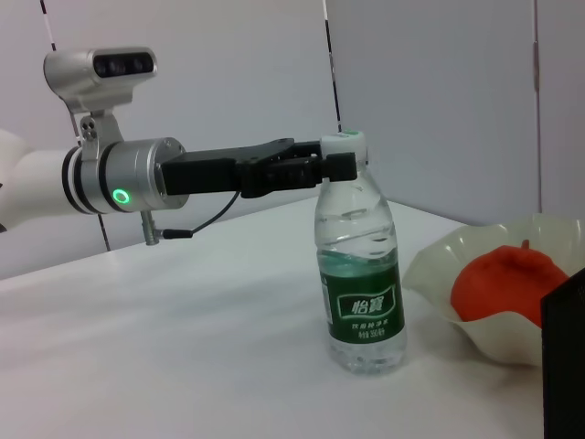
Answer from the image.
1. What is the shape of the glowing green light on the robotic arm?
Circular
2. Estimate the distance from the camera to the bottle at <357, 264>.
387mm
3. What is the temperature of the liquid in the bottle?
Cannot be determined from the photo
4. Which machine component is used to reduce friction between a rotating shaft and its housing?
A bearing
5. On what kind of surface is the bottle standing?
A smooth white tabletop
